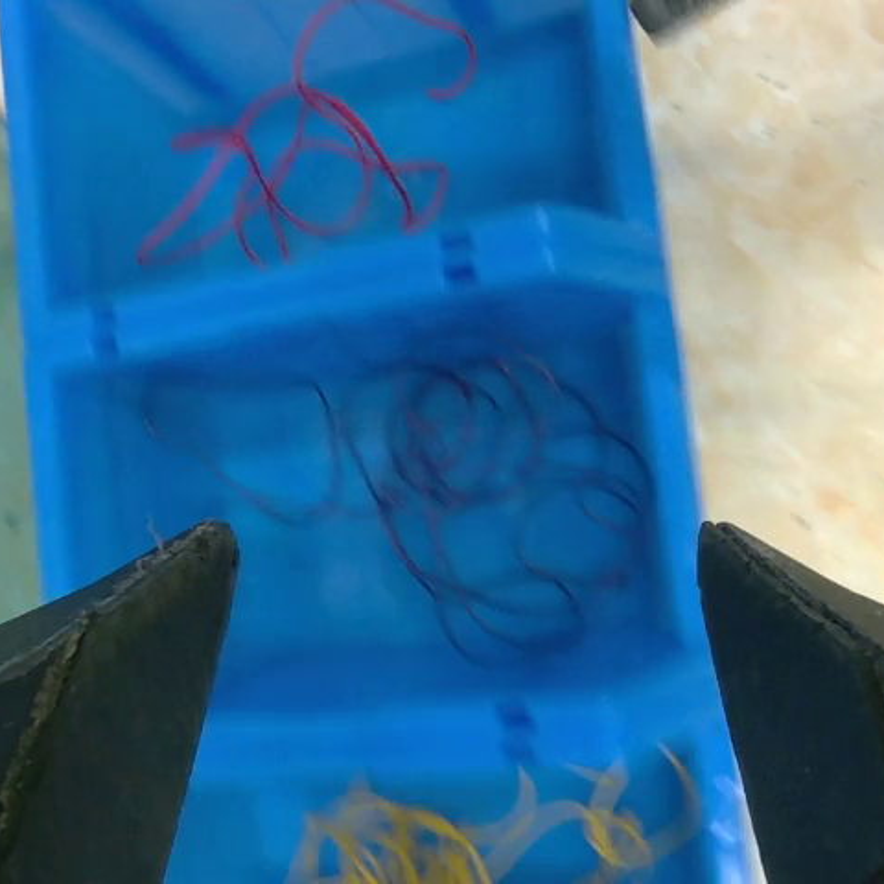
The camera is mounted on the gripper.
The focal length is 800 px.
the blue bin located at (133, 72) approach depth from the jaw tips - 11.0 inches
TCP lateral offset to the blue bin located at (133, 72) - left by 6.0 inches
